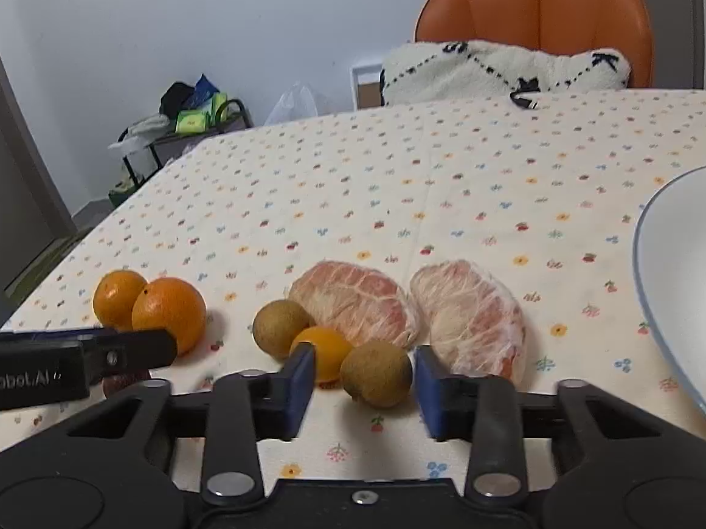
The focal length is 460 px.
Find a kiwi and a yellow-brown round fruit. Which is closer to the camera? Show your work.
Kiwi: pixel (279, 320), depth: about 19.6 cm
Yellow-brown round fruit: pixel (377, 371), depth: about 16.1 cm
Compare the depths: 16.1 < 19.6
Answer: yellow-brown round fruit
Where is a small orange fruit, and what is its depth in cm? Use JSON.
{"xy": [171, 306], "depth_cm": 20.9}
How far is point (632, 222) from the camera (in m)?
0.223
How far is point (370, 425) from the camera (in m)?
0.164
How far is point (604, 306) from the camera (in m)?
0.182
